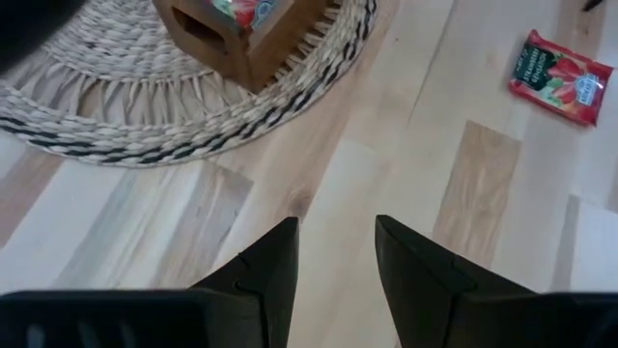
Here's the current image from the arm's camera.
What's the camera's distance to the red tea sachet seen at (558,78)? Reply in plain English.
10.3 inches.
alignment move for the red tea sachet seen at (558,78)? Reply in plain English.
I'd say 7.8 inches right and 1.7 inches up.
